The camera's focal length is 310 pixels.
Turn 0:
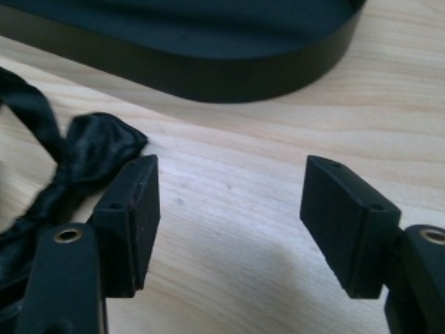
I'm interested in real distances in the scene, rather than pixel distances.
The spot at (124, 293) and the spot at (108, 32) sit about 18.0 centimetres from each other.
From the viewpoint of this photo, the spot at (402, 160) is 14.7 centimetres away.
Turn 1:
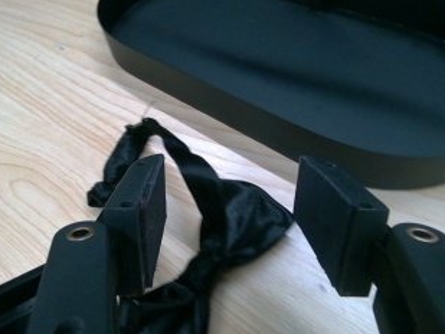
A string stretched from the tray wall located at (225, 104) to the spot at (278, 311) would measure 11.1 centimetres.
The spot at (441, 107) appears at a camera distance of 19.6 centimetres.
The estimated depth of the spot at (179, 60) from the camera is 23.5 centimetres.
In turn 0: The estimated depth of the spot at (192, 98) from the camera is 16.7 centimetres.
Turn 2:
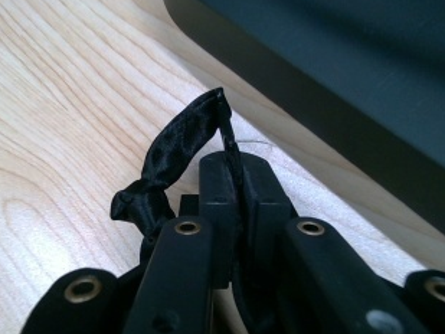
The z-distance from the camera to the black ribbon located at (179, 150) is 9.5 centimetres.
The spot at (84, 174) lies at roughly 12.6 centimetres from the camera.
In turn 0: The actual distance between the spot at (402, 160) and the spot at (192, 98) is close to 10.6 centimetres.
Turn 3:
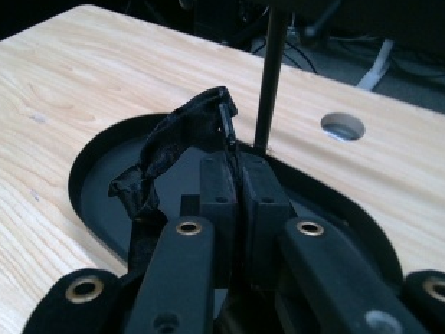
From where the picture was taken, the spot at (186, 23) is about 160.1 centimetres away.
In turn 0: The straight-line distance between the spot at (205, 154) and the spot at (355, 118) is 7.7 centimetres.
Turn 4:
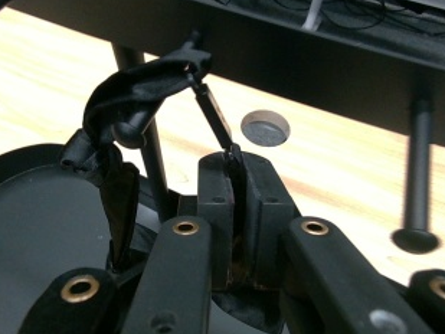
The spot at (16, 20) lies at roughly 40.4 centimetres from the camera.
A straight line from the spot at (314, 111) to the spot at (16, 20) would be 40.4 centimetres long.
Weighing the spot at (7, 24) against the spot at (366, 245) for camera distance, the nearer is the spot at (366, 245).
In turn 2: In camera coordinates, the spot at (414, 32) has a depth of 14.7 centimetres.
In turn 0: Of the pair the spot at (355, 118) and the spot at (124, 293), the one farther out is the spot at (355, 118).
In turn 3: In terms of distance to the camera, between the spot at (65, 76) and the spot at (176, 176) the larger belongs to the spot at (65, 76).
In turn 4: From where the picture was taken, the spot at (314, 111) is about 33.5 centimetres away.
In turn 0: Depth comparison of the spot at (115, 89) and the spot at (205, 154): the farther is the spot at (115, 89).
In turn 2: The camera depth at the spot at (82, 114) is 13.9 centimetres.
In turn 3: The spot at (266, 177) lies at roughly 9.4 centimetres from the camera.
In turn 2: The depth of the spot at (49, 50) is 15.6 centimetres.
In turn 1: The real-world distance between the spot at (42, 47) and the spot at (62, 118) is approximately 9.7 centimetres.
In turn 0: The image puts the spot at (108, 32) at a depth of 19.9 centimetres.
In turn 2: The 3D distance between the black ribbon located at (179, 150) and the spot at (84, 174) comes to 5.4 centimetres.
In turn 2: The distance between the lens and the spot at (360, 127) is 10.4 centimetres.
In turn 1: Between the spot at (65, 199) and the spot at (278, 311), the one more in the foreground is the spot at (278, 311).
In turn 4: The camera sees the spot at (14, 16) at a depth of 40.9 centimetres.
